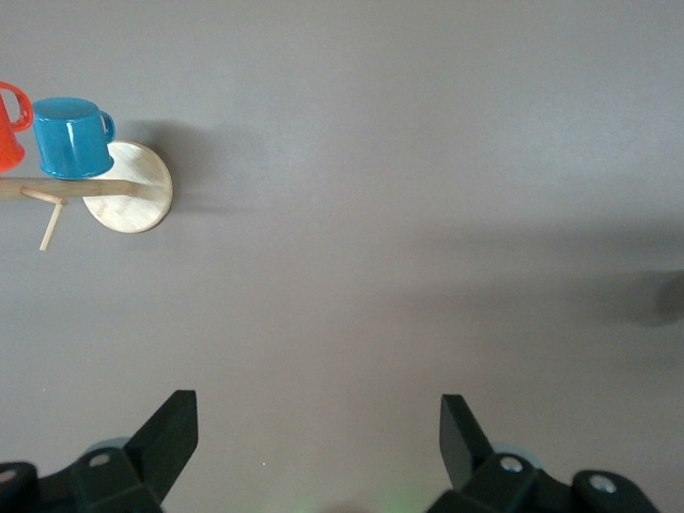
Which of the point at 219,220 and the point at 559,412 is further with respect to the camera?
the point at 559,412

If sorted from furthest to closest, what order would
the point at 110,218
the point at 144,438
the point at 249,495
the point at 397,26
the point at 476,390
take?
the point at 249,495 → the point at 476,390 → the point at 110,218 → the point at 397,26 → the point at 144,438

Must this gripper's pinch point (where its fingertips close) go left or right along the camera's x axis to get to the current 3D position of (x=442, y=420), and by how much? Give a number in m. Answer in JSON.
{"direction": "right", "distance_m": 0.046}

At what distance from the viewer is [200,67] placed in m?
0.564

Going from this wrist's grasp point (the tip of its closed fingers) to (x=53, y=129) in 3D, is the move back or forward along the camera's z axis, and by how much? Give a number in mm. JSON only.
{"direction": "forward", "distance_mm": 262}

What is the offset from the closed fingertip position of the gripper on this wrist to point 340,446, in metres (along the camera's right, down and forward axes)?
(0.002, 0.237, 0.503)

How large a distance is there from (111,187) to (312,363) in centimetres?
37.7

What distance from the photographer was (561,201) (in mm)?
586

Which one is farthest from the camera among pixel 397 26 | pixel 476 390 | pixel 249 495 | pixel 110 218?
pixel 249 495

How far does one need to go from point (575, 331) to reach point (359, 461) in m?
0.395

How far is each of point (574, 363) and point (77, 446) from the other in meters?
0.809

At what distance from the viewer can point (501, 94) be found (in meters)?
0.562

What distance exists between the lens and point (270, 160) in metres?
0.585

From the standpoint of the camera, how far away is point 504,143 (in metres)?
0.574

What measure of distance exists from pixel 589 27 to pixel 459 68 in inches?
6.98

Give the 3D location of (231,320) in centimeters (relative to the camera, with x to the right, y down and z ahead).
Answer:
(-17.4, 9.0, 63.1)

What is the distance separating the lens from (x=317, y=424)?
66.1cm

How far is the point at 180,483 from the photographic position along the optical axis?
0.688 meters

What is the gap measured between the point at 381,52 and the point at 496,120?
183mm

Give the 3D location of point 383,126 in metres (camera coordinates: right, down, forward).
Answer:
(0.052, -0.186, 0.573)

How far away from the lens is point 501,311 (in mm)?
618

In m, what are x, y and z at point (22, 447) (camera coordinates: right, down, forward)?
(-0.533, 0.308, 0.680)

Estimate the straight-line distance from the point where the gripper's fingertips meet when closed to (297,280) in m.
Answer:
0.458

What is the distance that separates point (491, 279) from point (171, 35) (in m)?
0.563

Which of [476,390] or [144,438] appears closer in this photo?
[144,438]

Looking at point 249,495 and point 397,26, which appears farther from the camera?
point 249,495

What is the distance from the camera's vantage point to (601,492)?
0.093 meters
